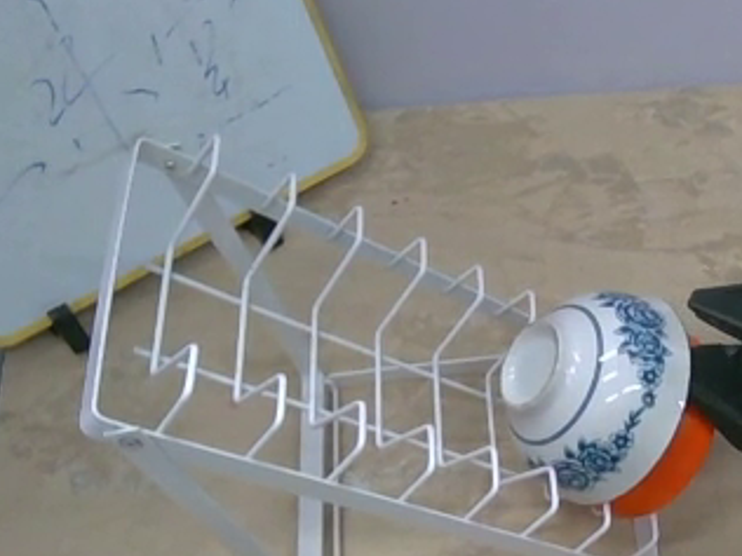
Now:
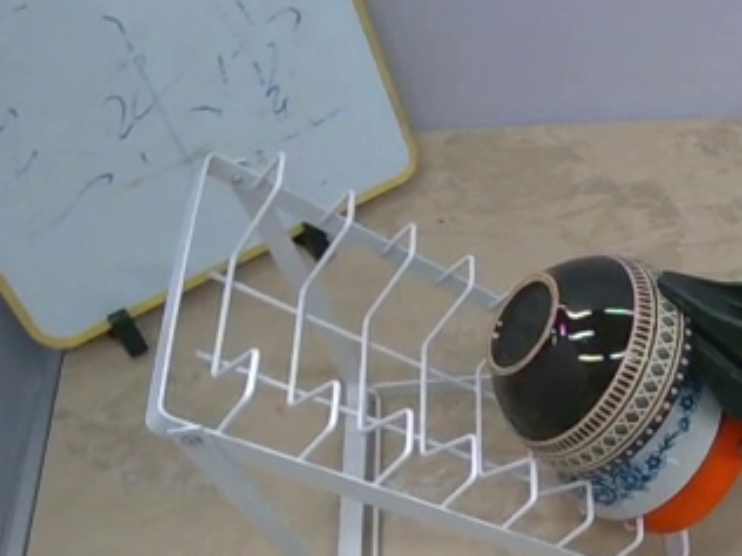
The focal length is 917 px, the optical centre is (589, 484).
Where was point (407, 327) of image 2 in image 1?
[358, 314]
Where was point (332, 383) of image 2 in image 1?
[278, 376]
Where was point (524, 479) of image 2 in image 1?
[486, 467]
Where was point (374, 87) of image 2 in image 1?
[319, 65]
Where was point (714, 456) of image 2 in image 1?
[684, 433]
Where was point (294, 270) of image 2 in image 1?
[239, 260]
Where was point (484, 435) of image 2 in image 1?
[444, 423]
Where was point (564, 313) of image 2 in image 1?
moved
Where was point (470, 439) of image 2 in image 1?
[427, 429]
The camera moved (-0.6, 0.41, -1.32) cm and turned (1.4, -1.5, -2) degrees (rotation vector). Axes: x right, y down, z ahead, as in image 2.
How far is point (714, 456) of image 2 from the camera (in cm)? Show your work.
In image 1: (684, 433)
Lens distortion: small
Corrected for the turn = (684, 433) rotated by (-1.4, 1.5, 2) degrees = (710, 459)
Shift in x = 710 − 714 = -4 px, too small to triangulate
Depth ≈ 47.6 cm
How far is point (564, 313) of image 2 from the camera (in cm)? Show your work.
In image 1: it moved, so can't triangulate
Depth ≈ 41.5 cm
